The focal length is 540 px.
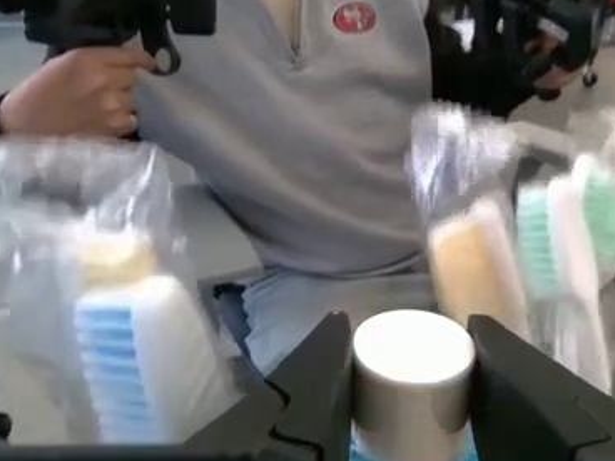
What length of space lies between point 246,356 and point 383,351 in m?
0.700

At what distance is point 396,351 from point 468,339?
13 mm

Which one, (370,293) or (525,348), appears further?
(370,293)

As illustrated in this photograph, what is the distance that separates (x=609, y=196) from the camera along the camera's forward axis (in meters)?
0.129

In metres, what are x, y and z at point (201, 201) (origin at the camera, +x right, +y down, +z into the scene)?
(-0.133, -0.037, 0.706)

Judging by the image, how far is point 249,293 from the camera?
2.592ft

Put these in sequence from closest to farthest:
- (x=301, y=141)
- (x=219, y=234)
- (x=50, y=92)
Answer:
(x=50, y=92), (x=219, y=234), (x=301, y=141)

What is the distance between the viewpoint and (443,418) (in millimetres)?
86

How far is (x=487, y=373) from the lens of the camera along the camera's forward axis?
0.082 m

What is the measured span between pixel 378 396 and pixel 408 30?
65.0 cm

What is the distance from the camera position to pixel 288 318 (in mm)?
704

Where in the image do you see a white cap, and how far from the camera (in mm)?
(411, 371), 86 mm

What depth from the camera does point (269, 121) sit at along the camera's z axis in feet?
2.221

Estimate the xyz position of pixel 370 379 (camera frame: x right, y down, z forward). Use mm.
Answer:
(10, 24, 87)

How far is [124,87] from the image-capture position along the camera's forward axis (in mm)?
449

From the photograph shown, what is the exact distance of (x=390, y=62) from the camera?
667mm

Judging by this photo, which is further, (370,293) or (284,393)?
(370,293)

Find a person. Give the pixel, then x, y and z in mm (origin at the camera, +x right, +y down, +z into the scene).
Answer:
[308,92], at (2, -167, 666)

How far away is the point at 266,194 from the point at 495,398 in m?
0.642
